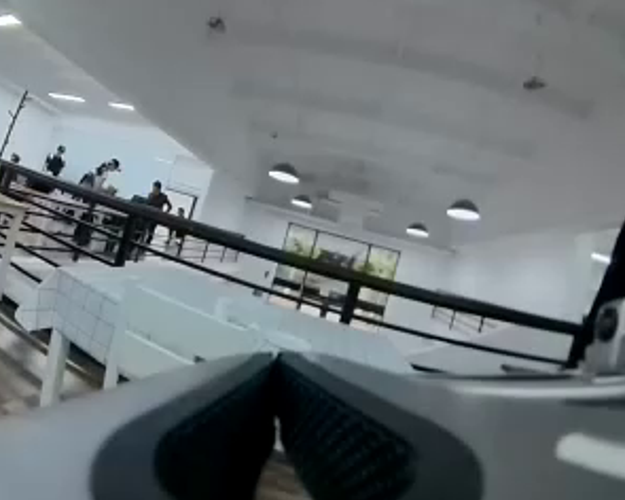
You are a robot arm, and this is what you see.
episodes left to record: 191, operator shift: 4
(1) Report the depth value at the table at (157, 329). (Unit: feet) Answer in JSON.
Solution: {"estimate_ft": 2.4}
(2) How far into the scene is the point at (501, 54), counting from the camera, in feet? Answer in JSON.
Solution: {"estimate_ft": 9.2}
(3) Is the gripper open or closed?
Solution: The gripper looks closed, with its fingertips together.
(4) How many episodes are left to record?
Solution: 191 episodes
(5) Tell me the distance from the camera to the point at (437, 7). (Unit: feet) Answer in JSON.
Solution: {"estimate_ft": 8.1}
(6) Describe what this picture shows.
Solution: A tilted view of a large white room with a dark railing, pale furniture, hanging lamps and several people in the background, seen past two dark-padded gripper fingers.
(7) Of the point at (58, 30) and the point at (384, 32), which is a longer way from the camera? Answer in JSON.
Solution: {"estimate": "point at (384, 32)"}
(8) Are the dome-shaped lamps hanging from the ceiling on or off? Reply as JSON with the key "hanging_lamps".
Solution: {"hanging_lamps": "on"}
